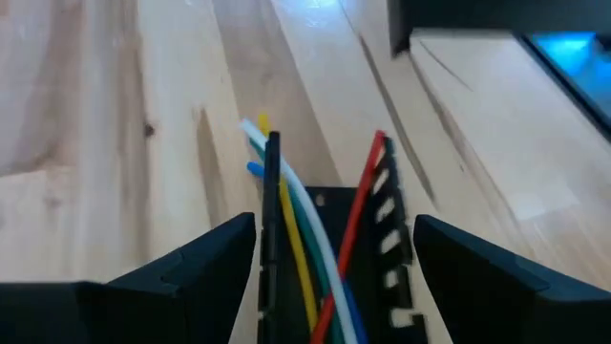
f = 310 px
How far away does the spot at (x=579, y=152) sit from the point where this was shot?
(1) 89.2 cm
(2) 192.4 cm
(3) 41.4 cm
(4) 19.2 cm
(4) 19.2 cm
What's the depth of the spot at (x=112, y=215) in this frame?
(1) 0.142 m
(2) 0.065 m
(1) 0.142 m
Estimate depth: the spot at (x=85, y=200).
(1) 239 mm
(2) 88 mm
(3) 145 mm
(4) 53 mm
(3) 145 mm
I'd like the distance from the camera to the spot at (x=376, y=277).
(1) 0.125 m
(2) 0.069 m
(1) 0.125 m
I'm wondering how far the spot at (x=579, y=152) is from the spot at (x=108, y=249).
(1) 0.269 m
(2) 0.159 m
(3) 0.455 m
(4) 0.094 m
(1) 0.269 m
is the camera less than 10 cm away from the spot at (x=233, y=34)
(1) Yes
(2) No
(2) No
